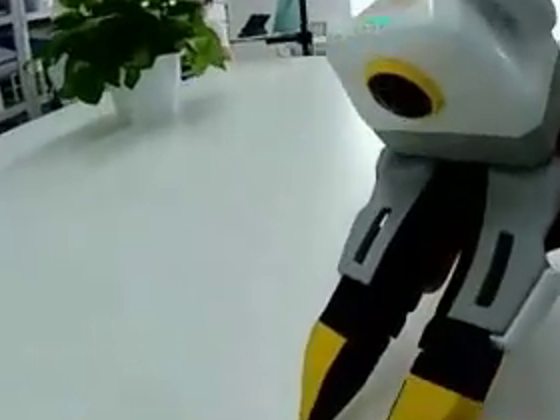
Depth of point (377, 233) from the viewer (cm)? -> 17.7
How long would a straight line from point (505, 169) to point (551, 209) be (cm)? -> 2.4
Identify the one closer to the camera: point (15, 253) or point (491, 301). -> point (491, 301)
